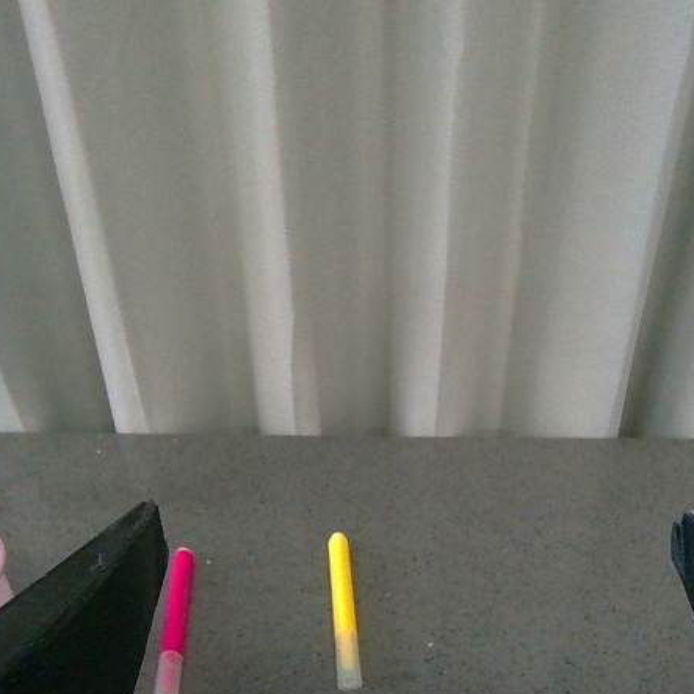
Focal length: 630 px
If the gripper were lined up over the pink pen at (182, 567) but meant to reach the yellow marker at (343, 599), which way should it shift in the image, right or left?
right
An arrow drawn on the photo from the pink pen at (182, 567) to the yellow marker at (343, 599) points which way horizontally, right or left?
right
